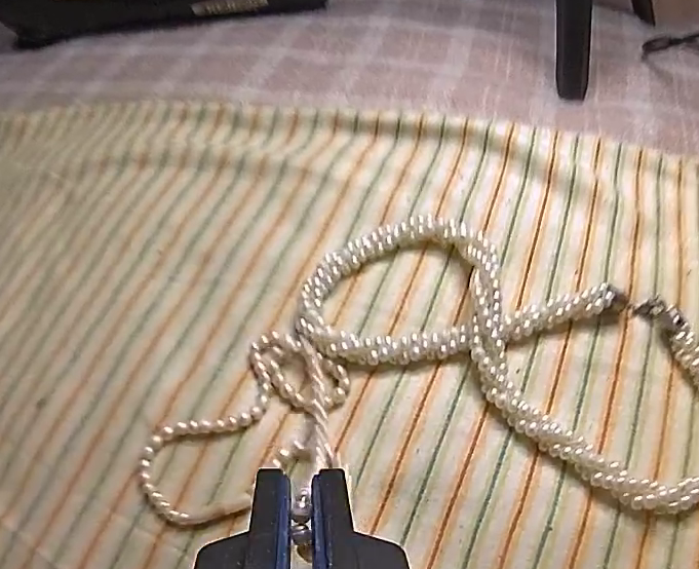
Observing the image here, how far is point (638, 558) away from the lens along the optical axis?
14.8cm

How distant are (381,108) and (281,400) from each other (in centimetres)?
14.8

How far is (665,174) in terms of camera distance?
0.238 metres

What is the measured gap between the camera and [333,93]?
293mm

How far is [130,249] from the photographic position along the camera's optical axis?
0.793 ft

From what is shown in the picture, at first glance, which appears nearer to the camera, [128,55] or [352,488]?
[352,488]

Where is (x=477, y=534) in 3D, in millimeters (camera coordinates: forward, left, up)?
(159, -35, -66)

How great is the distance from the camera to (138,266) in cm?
23.6

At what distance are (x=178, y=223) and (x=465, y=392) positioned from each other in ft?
0.434

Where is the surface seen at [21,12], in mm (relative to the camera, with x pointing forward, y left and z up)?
(359, 217, 188)

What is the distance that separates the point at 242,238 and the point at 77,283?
0.068m

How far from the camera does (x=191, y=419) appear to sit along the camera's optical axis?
190 mm

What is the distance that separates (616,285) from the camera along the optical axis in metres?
0.205

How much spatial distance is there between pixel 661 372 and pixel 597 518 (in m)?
0.055

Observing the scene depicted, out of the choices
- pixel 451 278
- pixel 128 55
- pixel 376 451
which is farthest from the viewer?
pixel 128 55

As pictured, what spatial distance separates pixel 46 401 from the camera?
0.200 metres

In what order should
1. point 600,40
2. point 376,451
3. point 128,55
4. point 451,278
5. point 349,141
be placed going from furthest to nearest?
1. point 128,55
2. point 600,40
3. point 349,141
4. point 451,278
5. point 376,451

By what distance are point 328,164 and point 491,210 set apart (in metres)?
0.068

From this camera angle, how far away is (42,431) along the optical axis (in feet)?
0.630

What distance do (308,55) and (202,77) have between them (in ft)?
0.187

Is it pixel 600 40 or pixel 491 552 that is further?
pixel 600 40

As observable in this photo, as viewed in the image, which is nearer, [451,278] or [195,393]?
[195,393]

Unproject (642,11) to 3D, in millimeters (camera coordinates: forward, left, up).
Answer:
(331, -180, 167)
